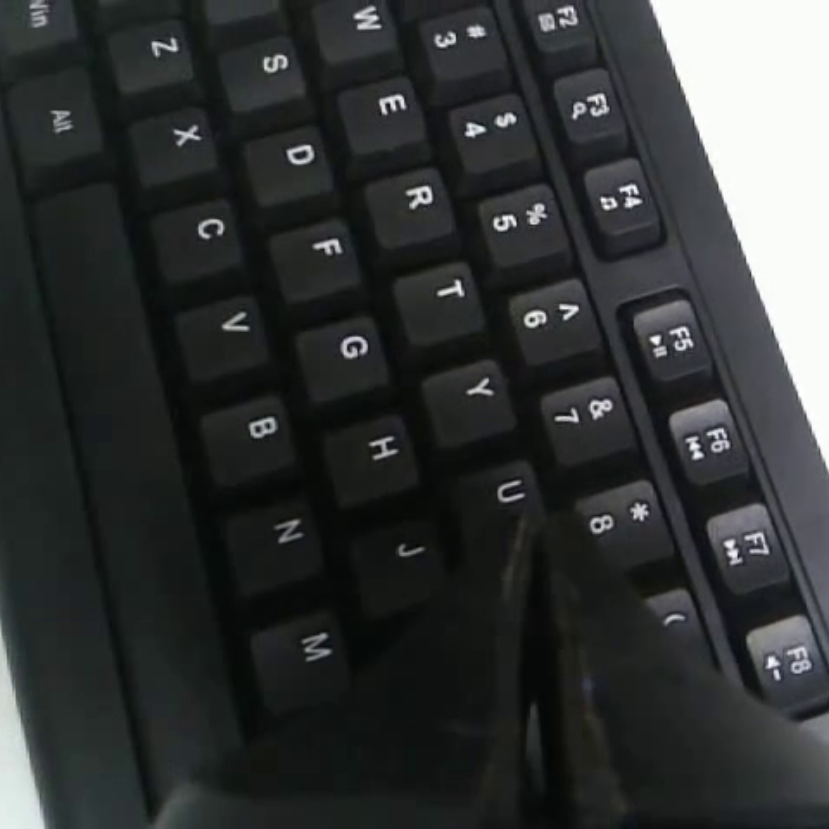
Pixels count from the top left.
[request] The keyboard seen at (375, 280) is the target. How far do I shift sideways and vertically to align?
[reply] 28 mm to the left / 36 mm up
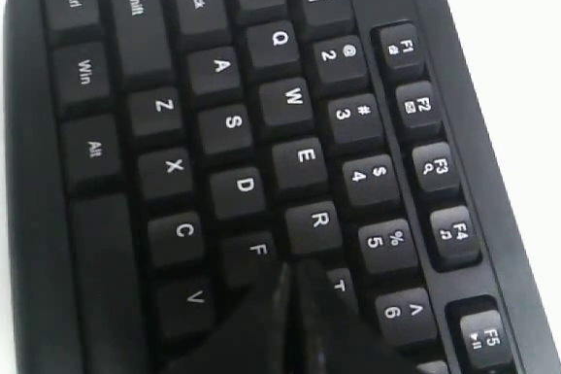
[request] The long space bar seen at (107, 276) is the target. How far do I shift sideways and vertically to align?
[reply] 51 mm to the left / 5 mm up
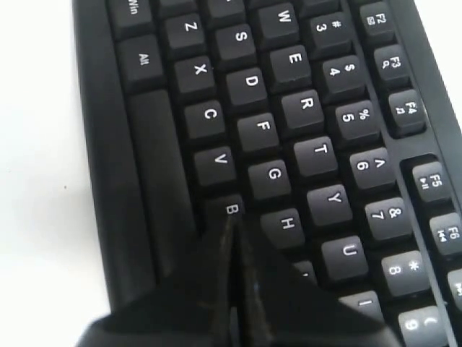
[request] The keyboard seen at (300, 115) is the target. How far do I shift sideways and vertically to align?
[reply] 26 mm to the right / 41 mm up
